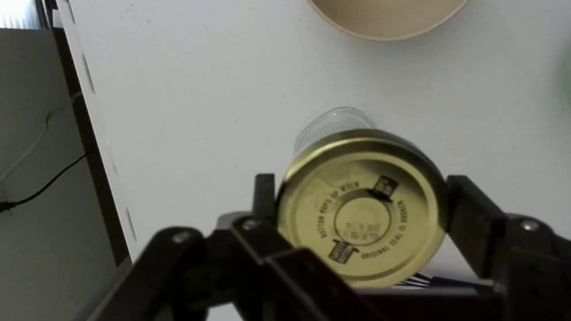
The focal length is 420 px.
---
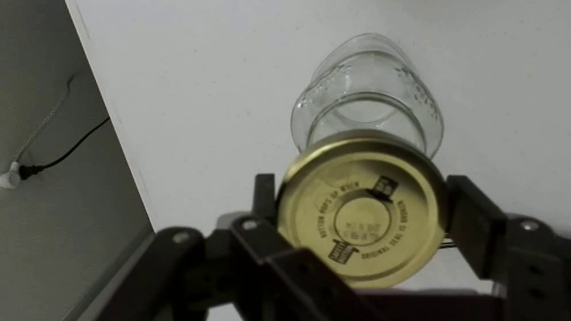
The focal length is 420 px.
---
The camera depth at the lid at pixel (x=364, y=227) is 16.1 centimeters.
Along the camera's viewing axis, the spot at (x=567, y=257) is 11.4 centimeters out.
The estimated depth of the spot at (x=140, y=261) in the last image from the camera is 10.5 centimeters.
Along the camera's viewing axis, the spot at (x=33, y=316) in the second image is 77.3 centimeters out.
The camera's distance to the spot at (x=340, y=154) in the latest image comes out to 15.5 centimeters.
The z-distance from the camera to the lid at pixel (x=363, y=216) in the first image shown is 16.6 centimeters.
